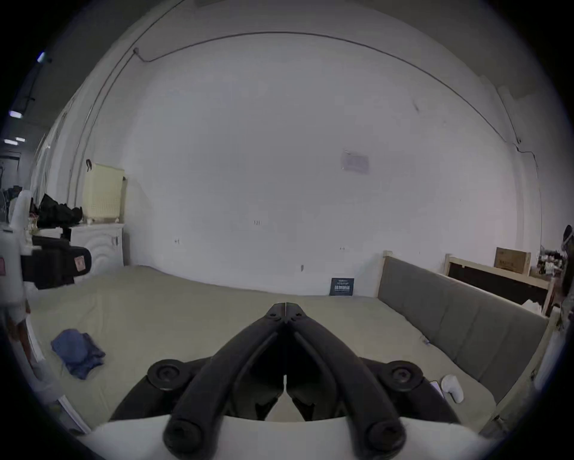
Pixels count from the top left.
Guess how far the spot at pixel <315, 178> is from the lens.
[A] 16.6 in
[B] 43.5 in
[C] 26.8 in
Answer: [B]
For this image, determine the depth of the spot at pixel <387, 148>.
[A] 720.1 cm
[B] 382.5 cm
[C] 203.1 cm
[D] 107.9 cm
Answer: [D]
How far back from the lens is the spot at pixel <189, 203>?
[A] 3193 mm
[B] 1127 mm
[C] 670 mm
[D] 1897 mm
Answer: [B]
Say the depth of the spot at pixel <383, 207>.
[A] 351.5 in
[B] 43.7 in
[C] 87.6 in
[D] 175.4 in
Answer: [B]
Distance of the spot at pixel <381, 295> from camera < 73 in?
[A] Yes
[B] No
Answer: [A]
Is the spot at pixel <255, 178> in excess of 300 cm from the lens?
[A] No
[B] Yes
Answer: [A]
